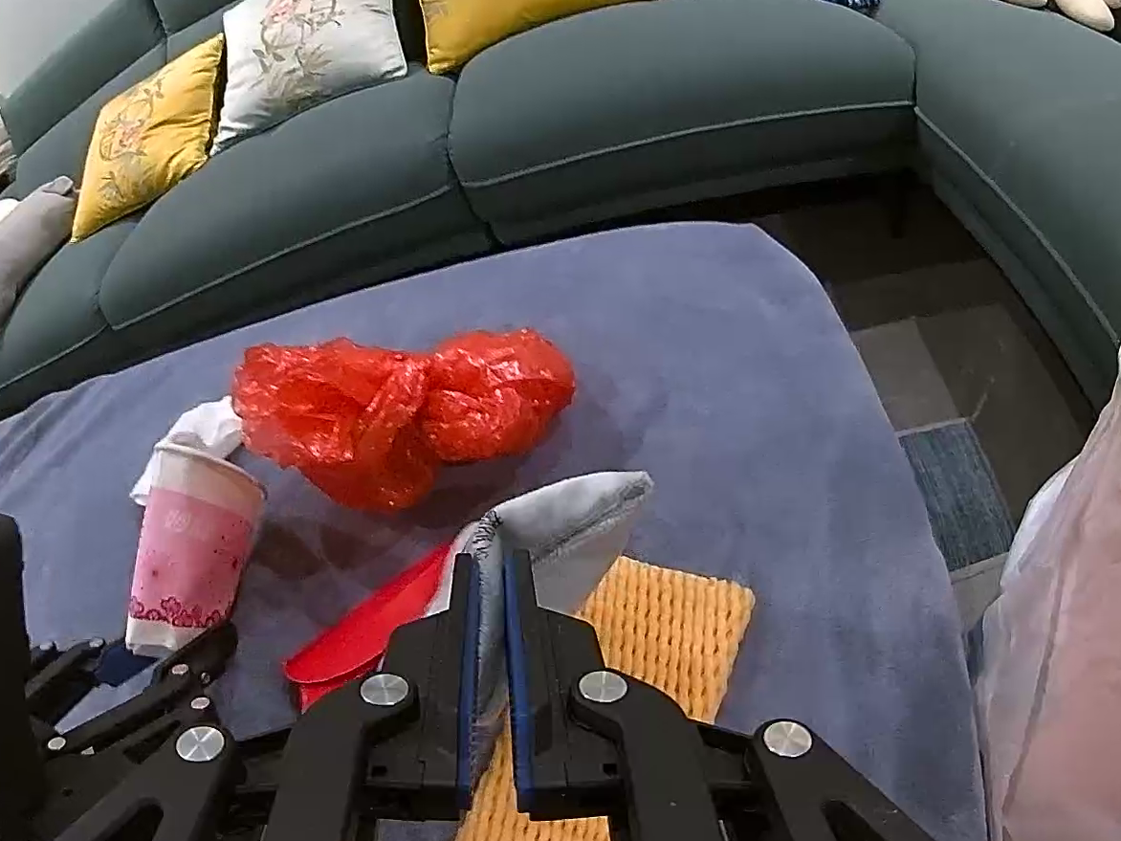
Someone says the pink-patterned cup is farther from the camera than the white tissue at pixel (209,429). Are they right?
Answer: no
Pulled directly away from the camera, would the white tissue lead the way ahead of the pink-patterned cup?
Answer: yes
